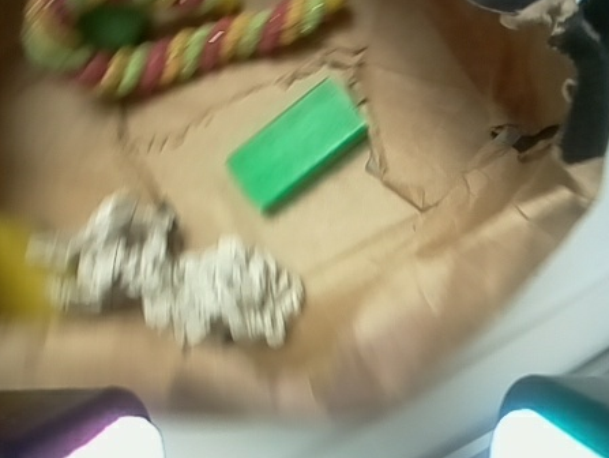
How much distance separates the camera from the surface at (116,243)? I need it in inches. Approximately 7 in.
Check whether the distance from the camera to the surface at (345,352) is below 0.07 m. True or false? False.
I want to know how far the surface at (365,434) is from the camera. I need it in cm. Approximately 20 cm.
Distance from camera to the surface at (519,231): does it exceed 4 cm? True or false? True.
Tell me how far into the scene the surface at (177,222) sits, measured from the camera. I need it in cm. 22 cm, roughly.
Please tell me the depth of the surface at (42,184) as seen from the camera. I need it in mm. It's 223 mm away.
